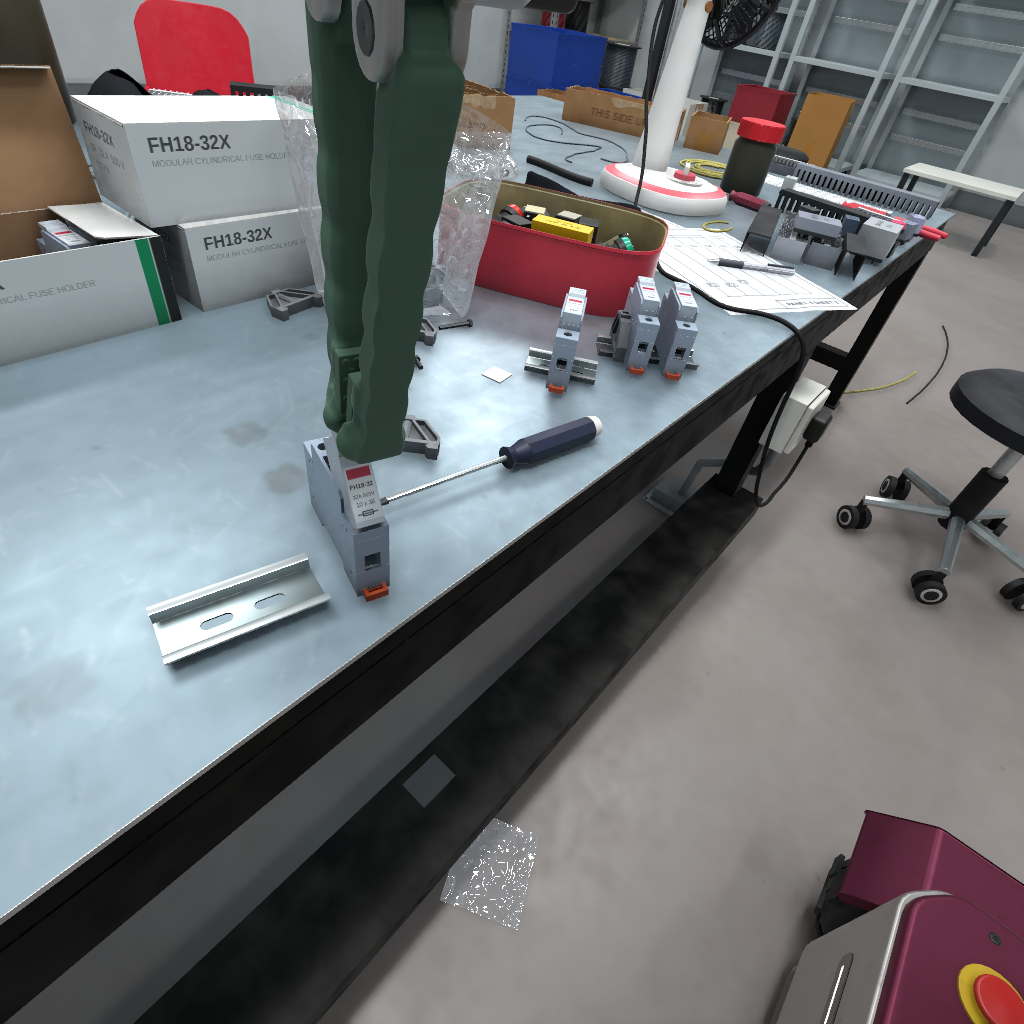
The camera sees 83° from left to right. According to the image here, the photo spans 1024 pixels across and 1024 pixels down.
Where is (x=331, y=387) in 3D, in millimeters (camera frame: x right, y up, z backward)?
(-73, 50, -232)

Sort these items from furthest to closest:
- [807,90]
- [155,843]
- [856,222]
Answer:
[807,90] → [856,222] → [155,843]

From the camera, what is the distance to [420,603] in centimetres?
30.2

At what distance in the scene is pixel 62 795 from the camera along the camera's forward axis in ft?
0.705

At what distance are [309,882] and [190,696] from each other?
1.184 ft

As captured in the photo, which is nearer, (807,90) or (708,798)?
(708,798)

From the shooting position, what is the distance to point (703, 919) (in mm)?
652

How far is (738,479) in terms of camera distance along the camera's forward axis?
0.982 m

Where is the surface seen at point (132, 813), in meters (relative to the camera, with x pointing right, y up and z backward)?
(-0.141, -0.112, -0.214)

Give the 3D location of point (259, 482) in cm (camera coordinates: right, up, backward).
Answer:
(-15.5, 1.8, -35.3)

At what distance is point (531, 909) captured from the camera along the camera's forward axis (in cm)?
63.6

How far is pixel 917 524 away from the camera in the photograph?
126.1cm

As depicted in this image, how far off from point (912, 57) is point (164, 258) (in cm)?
537.7

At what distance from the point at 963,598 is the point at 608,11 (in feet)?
19.365

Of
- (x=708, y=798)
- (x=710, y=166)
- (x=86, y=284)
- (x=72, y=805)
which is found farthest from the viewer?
(x=710, y=166)

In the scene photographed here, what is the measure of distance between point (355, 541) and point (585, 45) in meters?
4.780

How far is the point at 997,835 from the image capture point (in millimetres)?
770

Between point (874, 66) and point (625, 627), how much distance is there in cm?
515.6

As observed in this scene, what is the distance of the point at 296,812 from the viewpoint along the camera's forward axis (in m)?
0.675

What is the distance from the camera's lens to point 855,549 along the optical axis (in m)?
1.169

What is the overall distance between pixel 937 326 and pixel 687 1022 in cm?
252.5

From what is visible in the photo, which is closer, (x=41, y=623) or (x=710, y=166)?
(x=41, y=623)

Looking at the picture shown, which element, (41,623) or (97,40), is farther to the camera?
(97,40)
